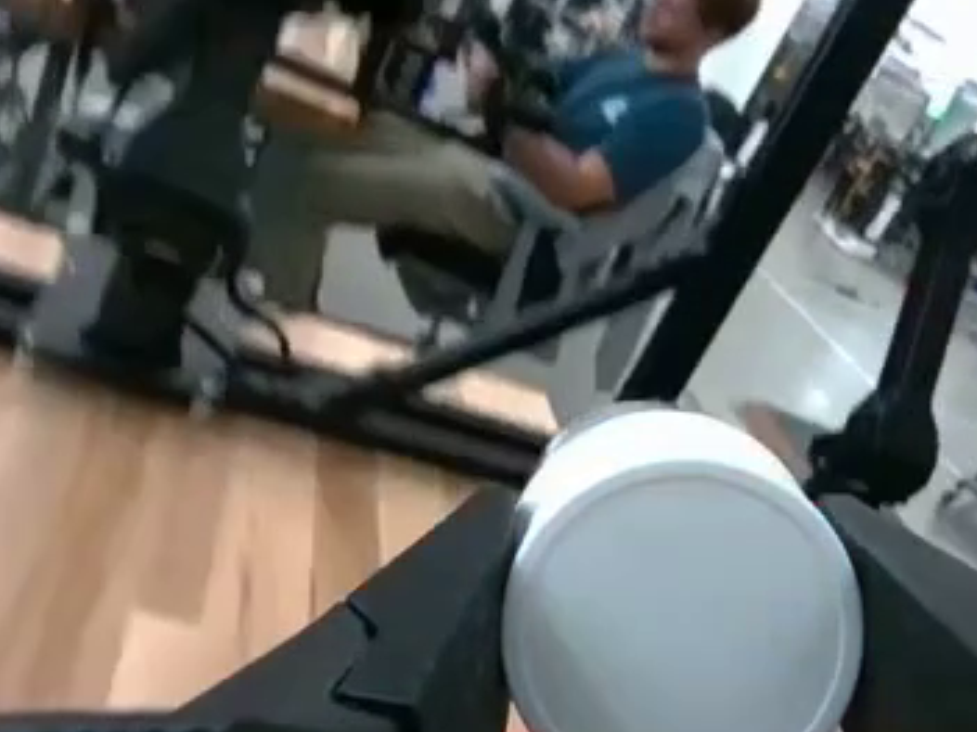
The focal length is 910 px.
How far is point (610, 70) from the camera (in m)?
2.249
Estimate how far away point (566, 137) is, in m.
2.104
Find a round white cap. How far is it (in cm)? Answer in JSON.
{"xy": [680, 602], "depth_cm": 8.5}
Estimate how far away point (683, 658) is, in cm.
8.5
